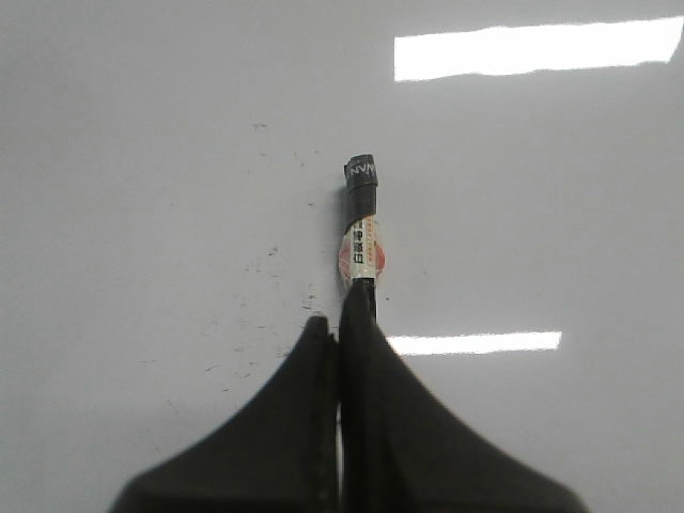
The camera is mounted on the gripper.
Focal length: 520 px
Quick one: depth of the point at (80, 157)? 36.8 centimetres.
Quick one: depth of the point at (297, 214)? 35.7 centimetres.
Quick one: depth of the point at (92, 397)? 32.8 centimetres.
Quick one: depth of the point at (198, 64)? 38.5 centimetres.
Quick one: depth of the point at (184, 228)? 35.5 centimetres.
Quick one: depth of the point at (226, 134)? 37.2 centimetres.
